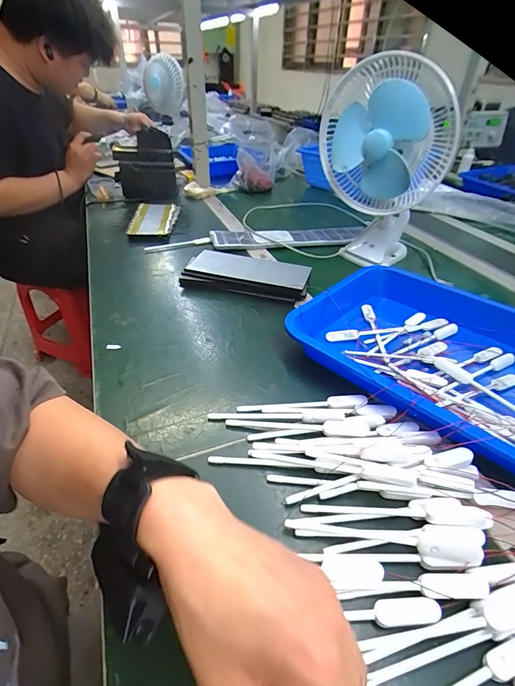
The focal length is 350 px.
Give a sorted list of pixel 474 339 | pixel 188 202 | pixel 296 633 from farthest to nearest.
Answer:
pixel 188 202, pixel 474 339, pixel 296 633

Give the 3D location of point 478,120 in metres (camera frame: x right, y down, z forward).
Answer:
(0.824, -0.830, 1.316)

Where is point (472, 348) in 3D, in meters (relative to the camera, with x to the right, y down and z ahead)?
(0.290, 0.007, 0.475)

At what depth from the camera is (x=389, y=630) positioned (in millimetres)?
236

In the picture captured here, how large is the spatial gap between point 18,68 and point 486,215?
1.27 m

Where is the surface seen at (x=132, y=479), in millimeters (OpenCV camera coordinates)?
(-74, 81, 209)

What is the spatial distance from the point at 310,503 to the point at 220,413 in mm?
132

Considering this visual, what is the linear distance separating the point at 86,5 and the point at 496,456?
1261mm

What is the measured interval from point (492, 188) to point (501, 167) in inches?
8.51

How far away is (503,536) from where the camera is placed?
0.928 feet

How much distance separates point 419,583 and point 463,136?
159.7 centimetres

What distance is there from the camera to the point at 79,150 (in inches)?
39.97

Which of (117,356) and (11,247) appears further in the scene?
(11,247)

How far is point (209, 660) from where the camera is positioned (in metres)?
0.16

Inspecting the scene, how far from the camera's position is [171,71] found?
4.635 feet

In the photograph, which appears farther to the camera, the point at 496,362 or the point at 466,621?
the point at 496,362

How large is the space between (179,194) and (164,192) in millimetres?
40

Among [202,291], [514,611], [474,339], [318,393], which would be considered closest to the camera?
[514,611]

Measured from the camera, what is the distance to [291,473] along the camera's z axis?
0.33m

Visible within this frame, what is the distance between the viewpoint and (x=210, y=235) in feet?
2.38

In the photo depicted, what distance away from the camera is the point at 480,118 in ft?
4.33

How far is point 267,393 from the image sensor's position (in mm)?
410

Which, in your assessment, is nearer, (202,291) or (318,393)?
(318,393)
